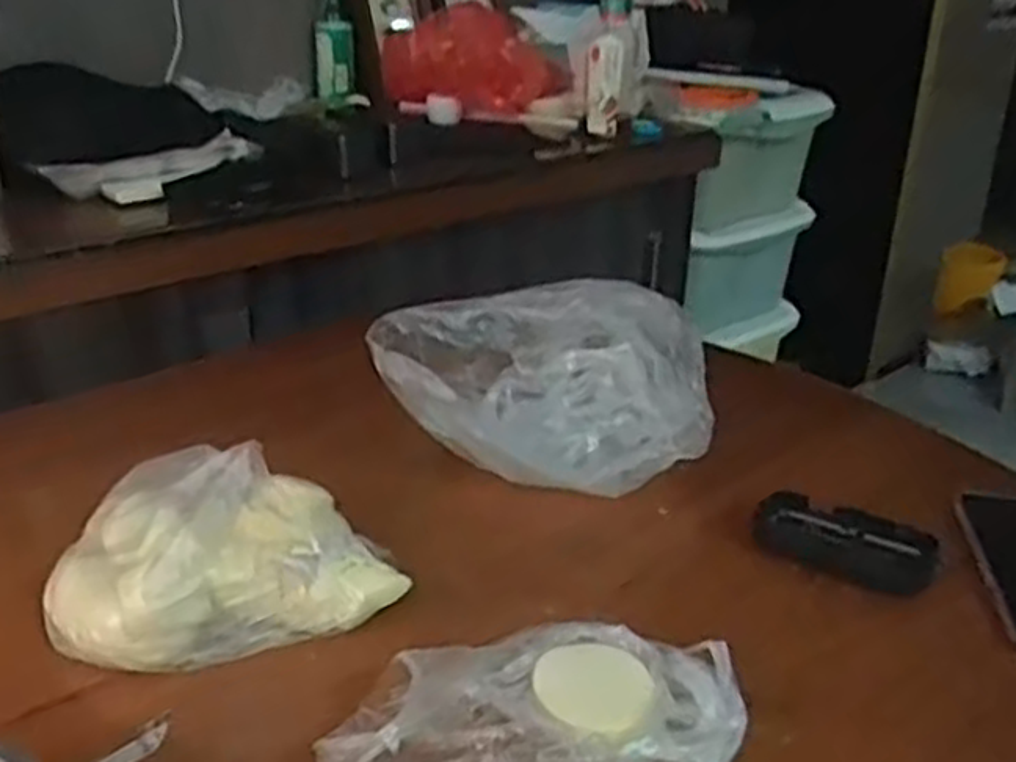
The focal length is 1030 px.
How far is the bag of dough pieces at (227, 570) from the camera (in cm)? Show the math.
Edges: (46, 633), (381, 549)
Actual size: about 19.3 cm
Size in pixels = sqrt((381 - 46)^2 + (633 - 549)^2) = 345 px
Distance = focal length * actual size / size in pixels = 1030 * 19.3 / 345 = 57.6 cm
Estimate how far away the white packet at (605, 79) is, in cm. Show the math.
Edges: (608, 33), (601, 137)
Actual size: about 13.9 cm
Size in pixels = sqrt((608 - 601)^2 + (137 - 33)^2) = 104 px
Distance = focal length * actual size / size in pixels = 1030 * 13.9 / 104 = 137.7 cm
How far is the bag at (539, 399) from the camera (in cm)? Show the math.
Edges: (391, 393), (702, 343)
Actual size: about 21.7 cm
Size in pixels = sqrt((702 - 391)^2 + (393 - 343)^2) = 315 px
Distance = focal length * actual size / size in pixels = 1030 * 21.7 / 315 = 71.0 cm
